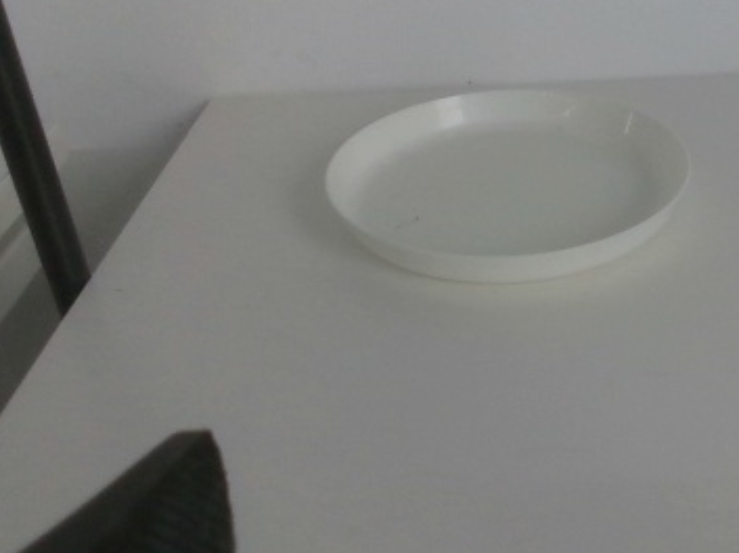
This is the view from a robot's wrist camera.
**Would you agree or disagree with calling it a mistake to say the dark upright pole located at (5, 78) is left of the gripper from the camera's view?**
Disagree

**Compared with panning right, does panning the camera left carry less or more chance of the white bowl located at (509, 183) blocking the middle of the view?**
Less

